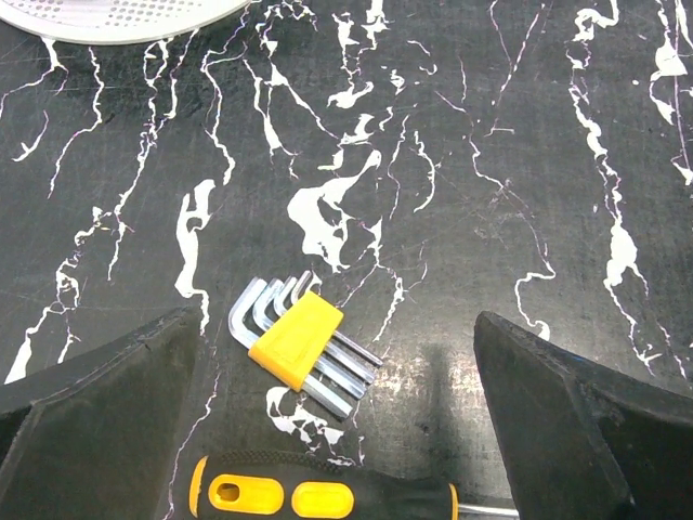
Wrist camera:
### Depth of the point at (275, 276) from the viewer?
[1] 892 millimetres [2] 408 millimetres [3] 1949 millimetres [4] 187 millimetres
4

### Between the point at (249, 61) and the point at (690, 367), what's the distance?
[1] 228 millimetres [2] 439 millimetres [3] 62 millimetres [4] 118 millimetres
1

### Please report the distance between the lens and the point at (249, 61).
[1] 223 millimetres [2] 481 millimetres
1

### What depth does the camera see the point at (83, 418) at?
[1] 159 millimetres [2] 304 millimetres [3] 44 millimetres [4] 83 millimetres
4

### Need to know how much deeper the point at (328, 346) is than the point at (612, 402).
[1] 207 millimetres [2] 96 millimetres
2

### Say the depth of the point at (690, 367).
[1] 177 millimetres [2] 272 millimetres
1

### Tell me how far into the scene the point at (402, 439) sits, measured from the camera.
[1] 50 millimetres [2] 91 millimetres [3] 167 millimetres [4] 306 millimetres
3

